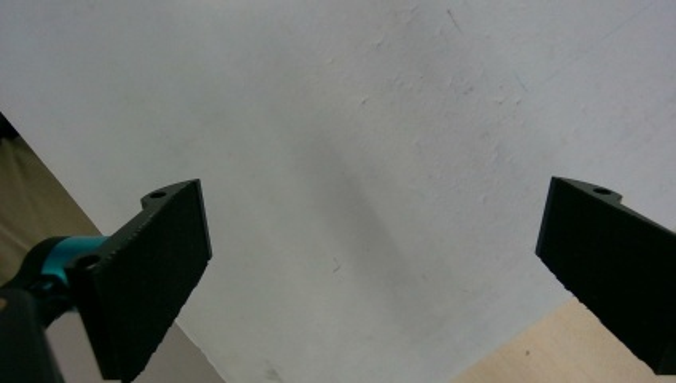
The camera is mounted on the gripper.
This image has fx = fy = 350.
### Need depth of the spot at pixel (447, 86) from the camera. No need to be exact.
20 centimetres

### Along the viewing direction, how far away is the spot at pixel (412, 189)? No need to be exact.
20 centimetres

### How far would I have to move to get from the spot at pixel (624, 134) to the spot at pixel (526, 91) in a straight line? No need to be exact.
6 centimetres

### Estimate how far from the lens the spot at pixel (624, 134) is. No need to be exact.
20 centimetres

### What's the depth to the spot at pixel (526, 91)? No need to be exact.
20 centimetres

### What's the distance to the spot at pixel (526, 300) from the camera position? No need to be exact.
21 centimetres

### Depth to the spot at pixel (648, 106), please. No need to be exact.
20 centimetres

### How far back from the lens is the spot at pixel (72, 179)? No need to be exact.
20 centimetres

